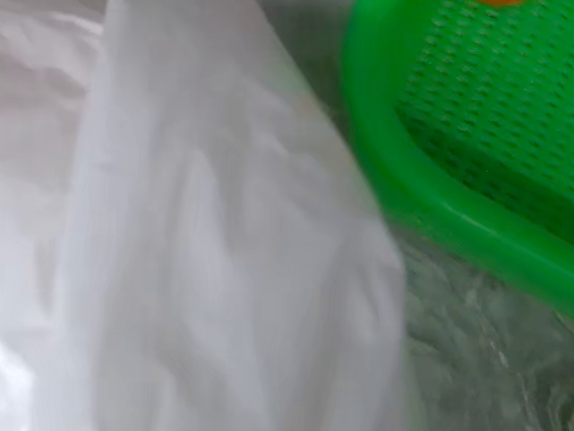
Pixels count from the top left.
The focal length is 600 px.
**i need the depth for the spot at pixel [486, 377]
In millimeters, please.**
About 341 mm

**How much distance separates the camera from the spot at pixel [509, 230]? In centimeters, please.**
About 25.0 cm

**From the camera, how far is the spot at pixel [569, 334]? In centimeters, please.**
About 36.1 cm

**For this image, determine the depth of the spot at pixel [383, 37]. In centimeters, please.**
About 26.6 cm

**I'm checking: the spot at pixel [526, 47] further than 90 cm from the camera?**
No

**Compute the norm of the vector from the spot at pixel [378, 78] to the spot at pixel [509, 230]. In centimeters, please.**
About 7.2 cm

